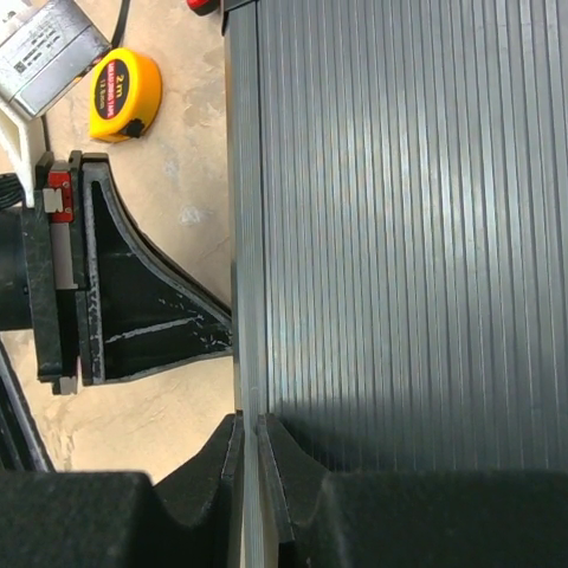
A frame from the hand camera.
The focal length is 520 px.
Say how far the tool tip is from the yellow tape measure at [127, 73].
269 millimetres

